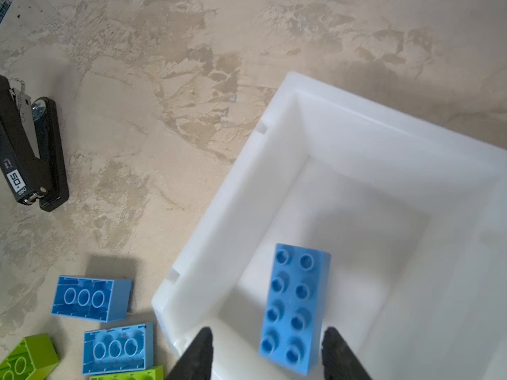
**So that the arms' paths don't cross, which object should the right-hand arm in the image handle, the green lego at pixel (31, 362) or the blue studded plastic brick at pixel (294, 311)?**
the blue studded plastic brick

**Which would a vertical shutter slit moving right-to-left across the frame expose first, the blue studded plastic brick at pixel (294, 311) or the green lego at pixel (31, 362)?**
the blue studded plastic brick

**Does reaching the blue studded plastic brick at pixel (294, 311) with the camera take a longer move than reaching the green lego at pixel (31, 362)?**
no

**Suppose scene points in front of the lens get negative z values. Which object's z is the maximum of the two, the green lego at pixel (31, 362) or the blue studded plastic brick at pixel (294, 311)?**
the blue studded plastic brick

